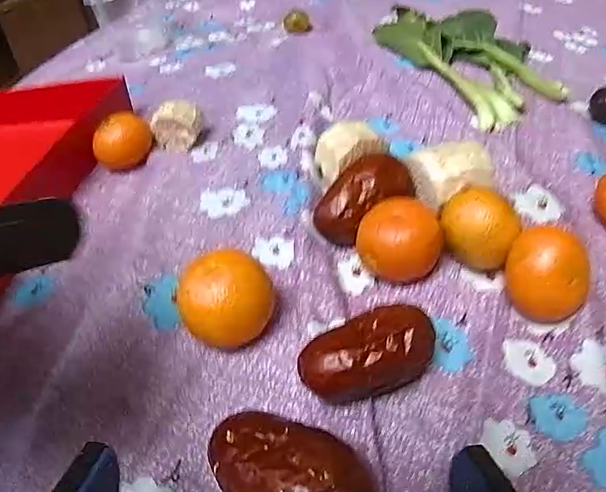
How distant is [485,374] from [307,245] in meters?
0.092

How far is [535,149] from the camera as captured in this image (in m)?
0.249

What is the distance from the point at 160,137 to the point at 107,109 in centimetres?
4.8

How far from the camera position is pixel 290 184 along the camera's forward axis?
0.803ft

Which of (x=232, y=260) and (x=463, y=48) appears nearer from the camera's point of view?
(x=232, y=260)

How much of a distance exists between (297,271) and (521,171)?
12.6 centimetres

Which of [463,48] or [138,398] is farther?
[463,48]

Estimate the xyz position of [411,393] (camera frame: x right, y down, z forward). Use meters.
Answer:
(0.036, 0.047, 0.154)

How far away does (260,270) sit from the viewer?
171mm

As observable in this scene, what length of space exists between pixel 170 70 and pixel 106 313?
10.48 inches

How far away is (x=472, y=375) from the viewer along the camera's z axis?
15.6cm

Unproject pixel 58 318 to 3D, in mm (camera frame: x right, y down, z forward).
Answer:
(-106, 29, 197)

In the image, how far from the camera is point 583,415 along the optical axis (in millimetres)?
138

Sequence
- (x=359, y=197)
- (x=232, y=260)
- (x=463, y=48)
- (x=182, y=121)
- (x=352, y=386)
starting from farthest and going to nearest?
1. (x=463, y=48)
2. (x=182, y=121)
3. (x=359, y=197)
4. (x=232, y=260)
5. (x=352, y=386)

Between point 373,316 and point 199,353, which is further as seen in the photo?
point 199,353

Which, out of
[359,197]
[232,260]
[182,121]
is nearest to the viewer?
[232,260]

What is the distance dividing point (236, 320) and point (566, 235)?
119 millimetres

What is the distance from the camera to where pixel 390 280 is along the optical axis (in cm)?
18.4

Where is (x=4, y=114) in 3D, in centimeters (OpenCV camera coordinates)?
(-23.9, -11.6, 34.4)

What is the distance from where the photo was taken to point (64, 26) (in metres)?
1.364

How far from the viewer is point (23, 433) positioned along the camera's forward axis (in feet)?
0.508

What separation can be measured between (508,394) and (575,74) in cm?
29.4

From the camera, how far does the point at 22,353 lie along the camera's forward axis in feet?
0.604
